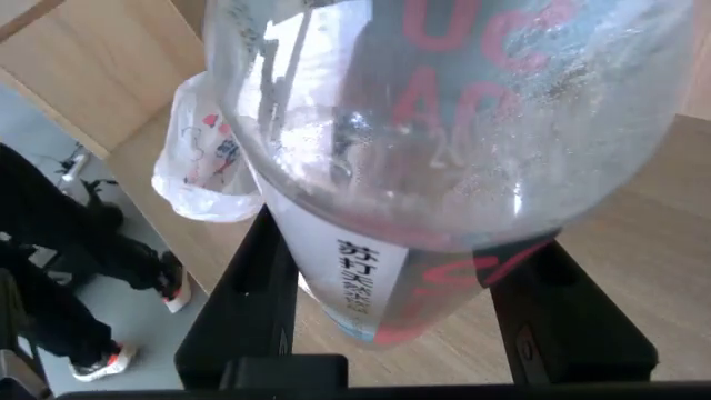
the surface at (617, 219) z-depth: 0.379 m
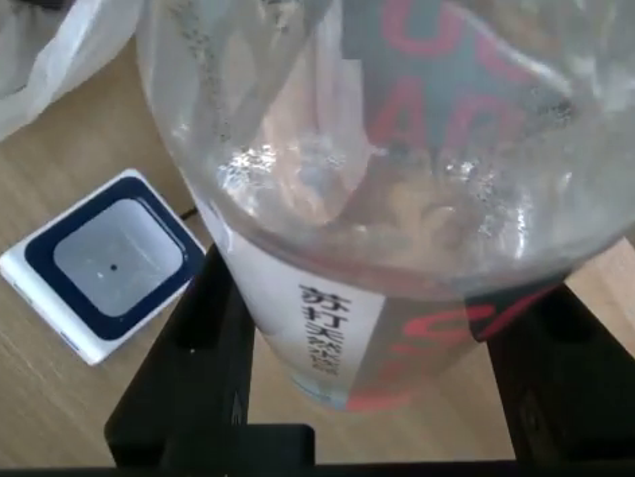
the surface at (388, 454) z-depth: 0.483 m
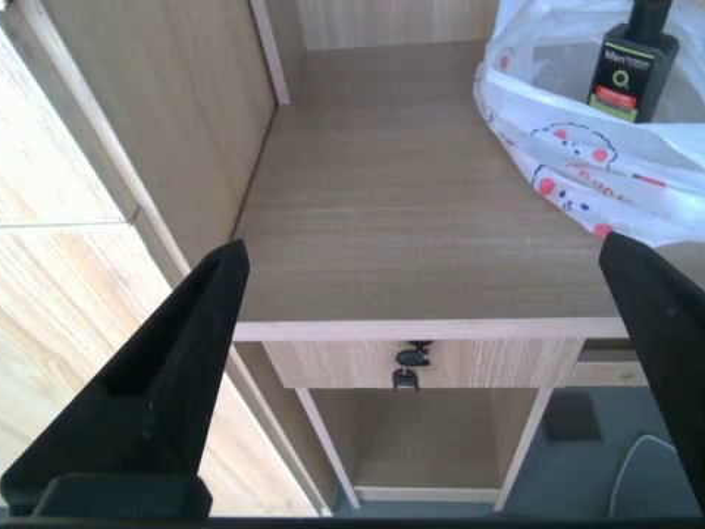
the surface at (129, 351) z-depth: 0.092 m
